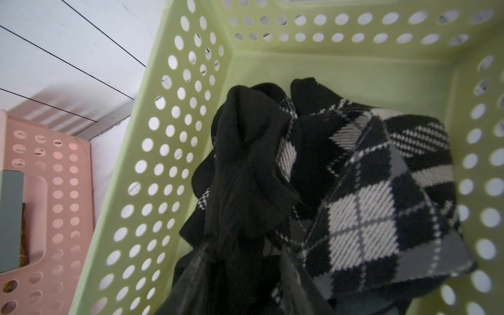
axial distance tip to the black-and-grey argyle sock seen at (368,204) (centimeters) = 0.5
jaw alignment to the green basket seen at (163,136) (centimeters; use signs: + is right and down) = (-6.3, -4.1)
the black-and-grey argyle sock seen at (368,204) L/R of the fingertips = right
approach-axis distance from fingertips to the green basket seen at (163,136) (centimeters) = 6.4
Aim at the black-and-grey argyle sock seen at (368,204) image vertical direction = up
